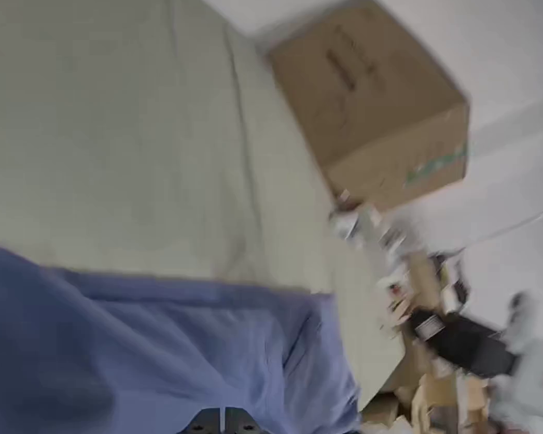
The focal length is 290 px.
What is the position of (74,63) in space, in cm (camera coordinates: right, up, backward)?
(-17.5, 16.2, -22.3)

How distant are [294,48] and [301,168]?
0.665 m

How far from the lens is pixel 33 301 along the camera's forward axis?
0.114m

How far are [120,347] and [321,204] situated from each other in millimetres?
615

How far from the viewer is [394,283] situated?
45.49 inches

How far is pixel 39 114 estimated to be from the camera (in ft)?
0.552

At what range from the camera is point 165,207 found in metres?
0.243

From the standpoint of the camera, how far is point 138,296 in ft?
0.578

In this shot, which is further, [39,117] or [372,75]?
[372,75]

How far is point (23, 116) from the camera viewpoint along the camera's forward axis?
6.14 inches

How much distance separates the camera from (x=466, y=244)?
256.6 cm

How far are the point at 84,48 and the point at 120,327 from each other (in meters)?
0.287

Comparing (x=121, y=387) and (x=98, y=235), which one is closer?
(x=121, y=387)

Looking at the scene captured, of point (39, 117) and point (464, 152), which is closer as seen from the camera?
point (39, 117)

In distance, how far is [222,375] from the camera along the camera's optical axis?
0.196 metres

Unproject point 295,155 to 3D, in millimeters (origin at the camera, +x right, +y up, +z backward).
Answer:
(59, 146, -699)

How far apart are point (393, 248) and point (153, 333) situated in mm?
1034

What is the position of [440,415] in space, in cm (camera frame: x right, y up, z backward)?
(137.1, -137.9, -167.5)

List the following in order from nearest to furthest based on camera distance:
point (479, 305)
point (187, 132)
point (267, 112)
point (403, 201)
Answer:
point (187, 132) < point (267, 112) < point (403, 201) < point (479, 305)

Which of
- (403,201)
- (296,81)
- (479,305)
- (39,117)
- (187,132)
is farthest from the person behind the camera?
(479,305)

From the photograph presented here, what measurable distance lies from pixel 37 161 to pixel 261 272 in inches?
9.77

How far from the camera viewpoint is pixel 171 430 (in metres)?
0.146

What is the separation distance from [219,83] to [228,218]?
0.305 metres
